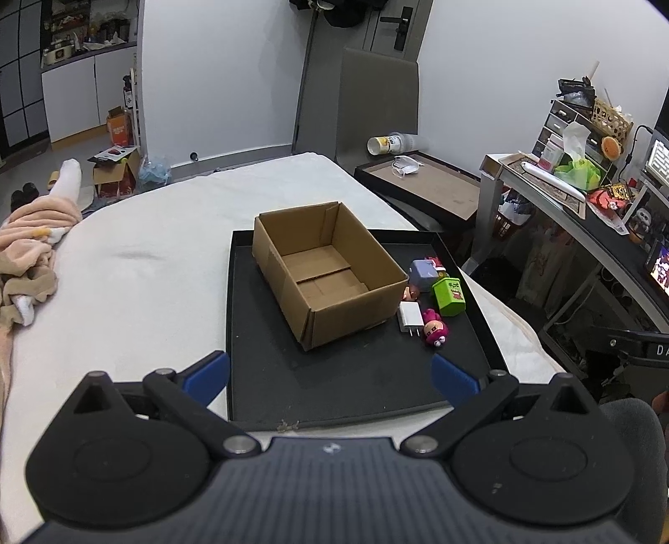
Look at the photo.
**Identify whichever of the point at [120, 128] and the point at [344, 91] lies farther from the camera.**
The point at [120, 128].

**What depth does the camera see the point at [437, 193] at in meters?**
0.92 metres.

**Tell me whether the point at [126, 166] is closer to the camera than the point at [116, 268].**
Nope.

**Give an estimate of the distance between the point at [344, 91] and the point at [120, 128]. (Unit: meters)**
1.70 metres.

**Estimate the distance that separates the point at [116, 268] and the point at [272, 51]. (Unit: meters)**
1.53 metres.

